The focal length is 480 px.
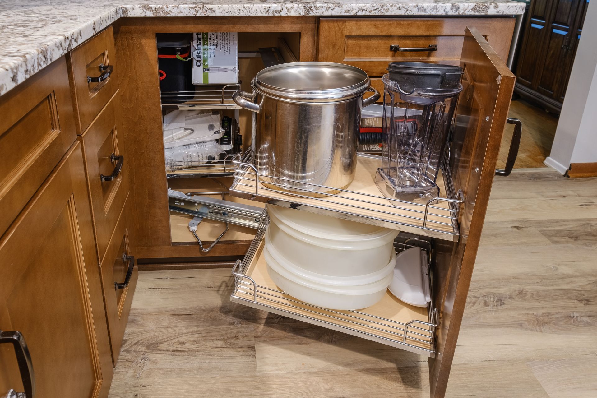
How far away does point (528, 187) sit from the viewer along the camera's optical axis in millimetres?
2367

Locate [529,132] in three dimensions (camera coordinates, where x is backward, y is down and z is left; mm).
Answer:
(-3055, -420, -1459)

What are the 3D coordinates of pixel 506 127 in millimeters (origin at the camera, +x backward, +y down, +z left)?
(-3193, -469, -1371)

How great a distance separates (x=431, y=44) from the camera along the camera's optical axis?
4.42ft

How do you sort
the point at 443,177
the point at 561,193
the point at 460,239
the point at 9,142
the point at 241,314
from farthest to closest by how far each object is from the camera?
the point at 561,193 → the point at 241,314 → the point at 443,177 → the point at 460,239 → the point at 9,142

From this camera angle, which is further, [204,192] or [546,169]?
[546,169]

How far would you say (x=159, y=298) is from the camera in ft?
5.01

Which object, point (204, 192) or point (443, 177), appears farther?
point (204, 192)

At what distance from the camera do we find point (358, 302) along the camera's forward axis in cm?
113

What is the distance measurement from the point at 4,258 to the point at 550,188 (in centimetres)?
237

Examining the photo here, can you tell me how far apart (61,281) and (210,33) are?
99cm

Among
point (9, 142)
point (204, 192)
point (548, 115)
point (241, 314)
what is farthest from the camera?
point (548, 115)

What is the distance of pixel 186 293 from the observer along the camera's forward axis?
5.09 feet

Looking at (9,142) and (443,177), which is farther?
(443,177)

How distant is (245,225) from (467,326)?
0.78 metres

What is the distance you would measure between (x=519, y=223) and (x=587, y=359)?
30.2 inches

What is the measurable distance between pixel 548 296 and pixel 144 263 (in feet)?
4.51

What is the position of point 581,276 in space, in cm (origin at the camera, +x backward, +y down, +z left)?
(-173, 28, -101)

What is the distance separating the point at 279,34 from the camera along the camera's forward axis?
5.89ft

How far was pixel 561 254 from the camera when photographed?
185 centimetres

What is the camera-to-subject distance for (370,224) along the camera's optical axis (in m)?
1.06

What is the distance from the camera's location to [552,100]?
3246 millimetres

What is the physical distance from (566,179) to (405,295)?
1.72 metres
